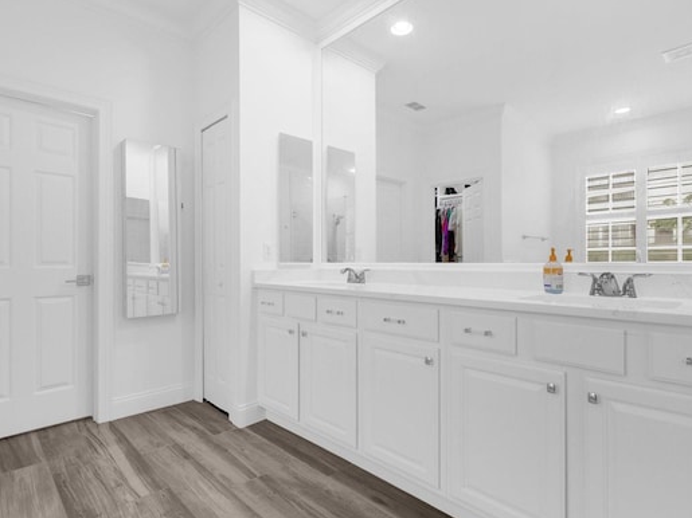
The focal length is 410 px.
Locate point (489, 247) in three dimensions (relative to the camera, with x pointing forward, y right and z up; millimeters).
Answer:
(2134, 730, 58)

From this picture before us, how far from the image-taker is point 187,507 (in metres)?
1.79

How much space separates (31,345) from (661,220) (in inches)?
133

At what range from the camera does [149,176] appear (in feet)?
9.25

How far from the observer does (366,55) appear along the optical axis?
2.76m

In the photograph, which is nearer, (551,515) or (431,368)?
(551,515)

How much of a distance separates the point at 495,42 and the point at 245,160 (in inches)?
63.0

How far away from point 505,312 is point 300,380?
129cm

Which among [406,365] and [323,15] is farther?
[323,15]

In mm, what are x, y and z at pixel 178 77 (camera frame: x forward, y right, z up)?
(3103, -1281, 1386)

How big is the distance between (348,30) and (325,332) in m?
2.05

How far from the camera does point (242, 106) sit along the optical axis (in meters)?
2.68

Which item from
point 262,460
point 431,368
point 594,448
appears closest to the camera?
point 594,448

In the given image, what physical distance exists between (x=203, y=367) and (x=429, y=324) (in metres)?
2.05

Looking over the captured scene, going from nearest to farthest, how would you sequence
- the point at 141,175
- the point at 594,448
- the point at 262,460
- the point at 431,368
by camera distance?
the point at 594,448
the point at 431,368
the point at 262,460
the point at 141,175

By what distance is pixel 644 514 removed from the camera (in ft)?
3.96

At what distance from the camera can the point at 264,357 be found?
103 inches

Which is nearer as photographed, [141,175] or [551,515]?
[551,515]

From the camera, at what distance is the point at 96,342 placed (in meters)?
2.71

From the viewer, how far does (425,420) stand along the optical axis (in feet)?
5.64

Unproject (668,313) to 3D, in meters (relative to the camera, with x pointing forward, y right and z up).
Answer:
(1.17, 0.89, -0.15)

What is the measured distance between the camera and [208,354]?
304 centimetres

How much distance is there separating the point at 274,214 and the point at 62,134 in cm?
146
